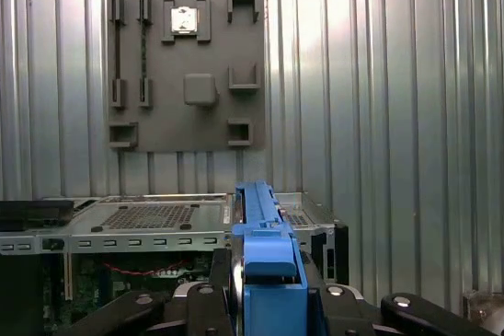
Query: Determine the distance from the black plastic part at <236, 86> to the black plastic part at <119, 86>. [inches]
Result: I'd say 5.9 inches.
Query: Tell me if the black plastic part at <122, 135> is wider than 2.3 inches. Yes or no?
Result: No
